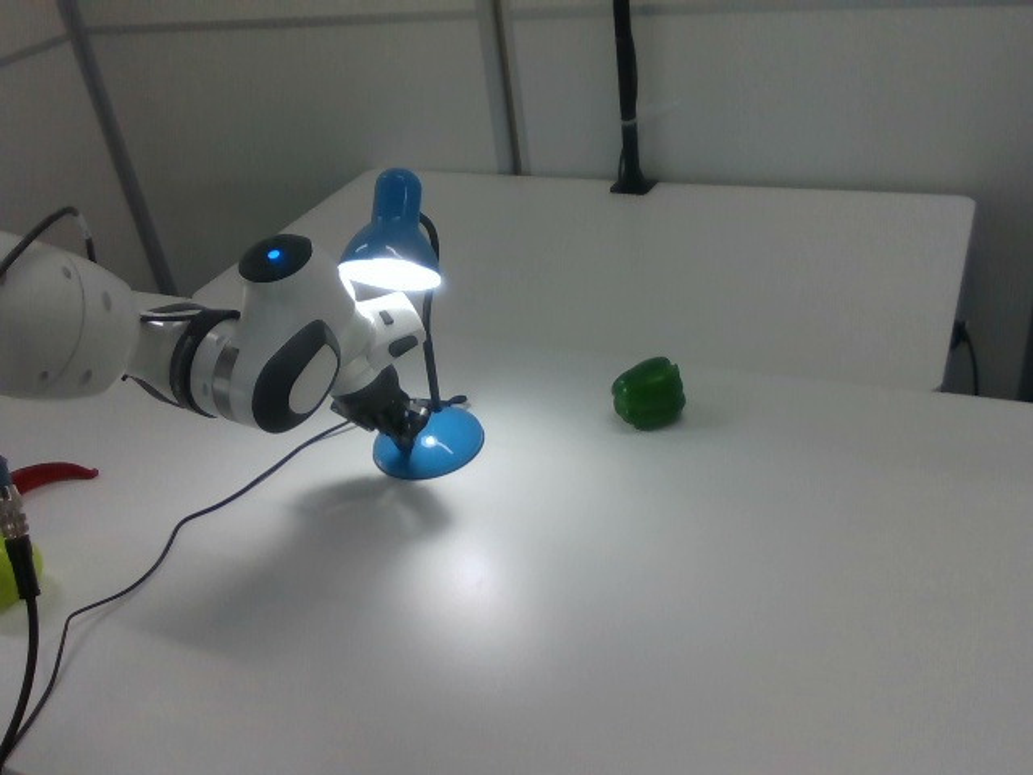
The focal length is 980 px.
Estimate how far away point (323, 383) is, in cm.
91.4
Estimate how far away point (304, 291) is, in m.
0.89
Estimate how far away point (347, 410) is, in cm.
105.8
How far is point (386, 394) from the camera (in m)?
1.05
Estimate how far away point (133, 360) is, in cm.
71.2
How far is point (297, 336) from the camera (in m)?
0.89
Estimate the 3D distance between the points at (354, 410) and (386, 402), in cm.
3.5
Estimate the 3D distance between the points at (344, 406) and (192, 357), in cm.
19.7
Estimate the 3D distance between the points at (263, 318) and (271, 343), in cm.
2.3
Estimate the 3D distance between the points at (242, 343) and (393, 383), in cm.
21.3
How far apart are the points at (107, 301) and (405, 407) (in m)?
0.44
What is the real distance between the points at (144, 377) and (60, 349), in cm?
24.7
